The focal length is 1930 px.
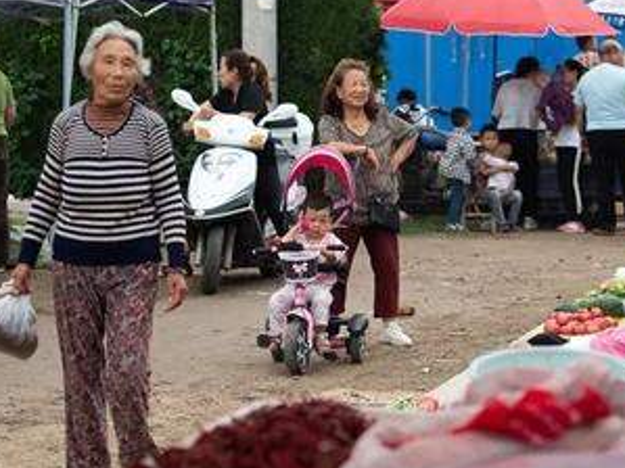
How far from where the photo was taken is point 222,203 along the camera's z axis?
15.1m

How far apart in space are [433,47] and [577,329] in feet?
80.4

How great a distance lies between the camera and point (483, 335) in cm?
1371

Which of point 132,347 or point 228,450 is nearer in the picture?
point 228,450

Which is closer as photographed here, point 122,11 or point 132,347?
point 132,347

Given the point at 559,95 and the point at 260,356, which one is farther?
the point at 559,95

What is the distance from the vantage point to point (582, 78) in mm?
21260

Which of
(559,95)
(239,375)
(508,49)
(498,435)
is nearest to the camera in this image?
(498,435)

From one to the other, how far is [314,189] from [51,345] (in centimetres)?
237

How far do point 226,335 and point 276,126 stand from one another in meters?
3.55

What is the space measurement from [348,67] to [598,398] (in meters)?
7.72

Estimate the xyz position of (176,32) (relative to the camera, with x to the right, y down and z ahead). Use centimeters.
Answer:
(-173, -257, 2454)

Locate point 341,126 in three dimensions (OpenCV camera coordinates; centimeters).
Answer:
(19, -69, 1235)

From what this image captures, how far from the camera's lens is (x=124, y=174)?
8.08 metres

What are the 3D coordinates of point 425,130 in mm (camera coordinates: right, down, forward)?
(1364, -1250, 23287)

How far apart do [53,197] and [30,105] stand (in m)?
16.7

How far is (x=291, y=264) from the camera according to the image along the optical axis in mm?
11680

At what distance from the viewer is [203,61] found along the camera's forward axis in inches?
932

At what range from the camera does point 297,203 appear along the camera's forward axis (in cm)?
1209

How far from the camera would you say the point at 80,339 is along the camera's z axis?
812cm

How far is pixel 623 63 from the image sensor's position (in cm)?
2221

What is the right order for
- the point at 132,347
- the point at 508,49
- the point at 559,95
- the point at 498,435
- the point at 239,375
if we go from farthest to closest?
the point at 508,49 → the point at 559,95 → the point at 239,375 → the point at 132,347 → the point at 498,435

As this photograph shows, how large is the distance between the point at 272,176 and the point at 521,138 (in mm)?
6436
